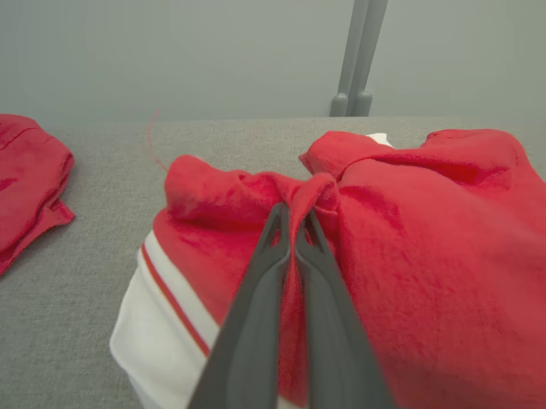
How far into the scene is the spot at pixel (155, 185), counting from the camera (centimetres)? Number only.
24.1
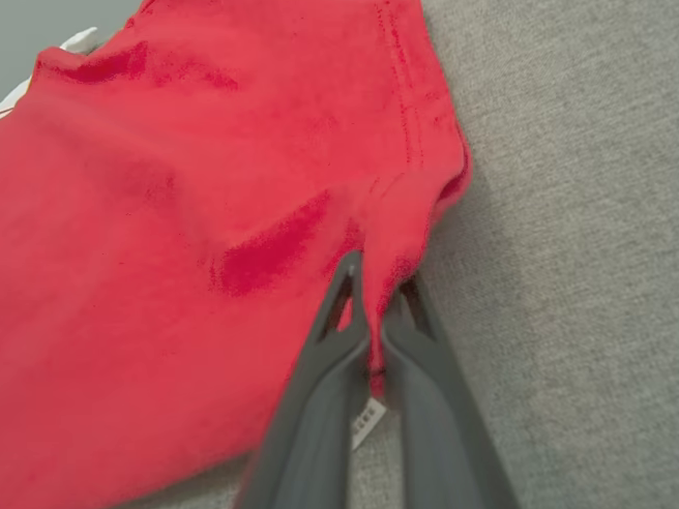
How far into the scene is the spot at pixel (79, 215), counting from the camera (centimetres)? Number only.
23.2
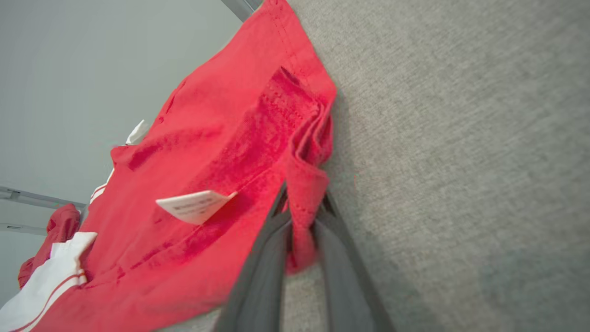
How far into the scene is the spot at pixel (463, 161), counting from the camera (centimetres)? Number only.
7.8
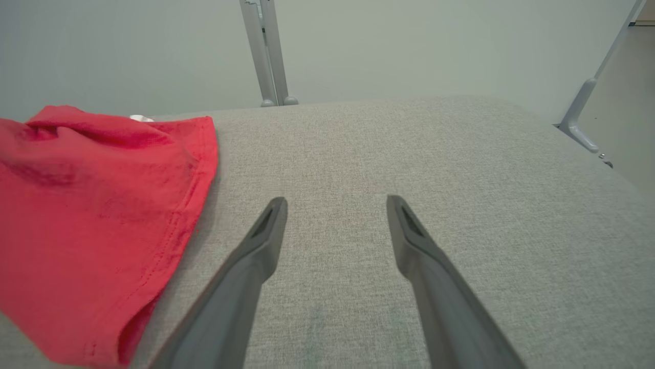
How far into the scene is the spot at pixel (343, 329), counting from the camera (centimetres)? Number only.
15.1
